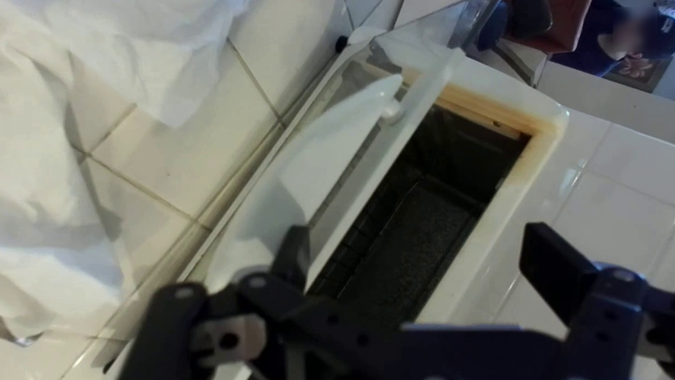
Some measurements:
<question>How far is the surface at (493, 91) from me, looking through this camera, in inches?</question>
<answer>10.3</answer>
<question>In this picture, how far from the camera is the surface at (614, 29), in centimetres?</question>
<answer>195.2</answer>
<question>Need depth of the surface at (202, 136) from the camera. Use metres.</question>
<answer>0.293</answer>
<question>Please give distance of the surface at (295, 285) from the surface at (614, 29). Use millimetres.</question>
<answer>2422</answer>
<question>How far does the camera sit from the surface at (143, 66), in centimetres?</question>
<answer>22.1</answer>
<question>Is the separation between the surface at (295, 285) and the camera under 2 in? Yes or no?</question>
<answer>No</answer>
